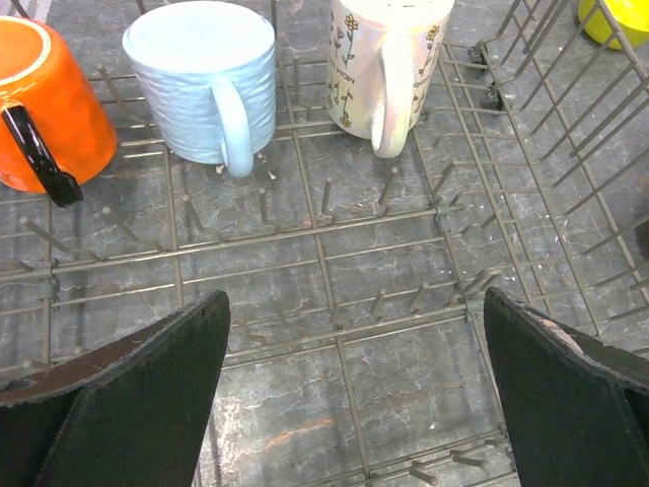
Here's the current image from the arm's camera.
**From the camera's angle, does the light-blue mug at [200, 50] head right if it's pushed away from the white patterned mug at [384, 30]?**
No.

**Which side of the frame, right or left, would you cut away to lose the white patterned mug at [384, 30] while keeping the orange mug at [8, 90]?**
Right.

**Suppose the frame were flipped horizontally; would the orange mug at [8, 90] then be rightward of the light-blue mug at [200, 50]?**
Yes.

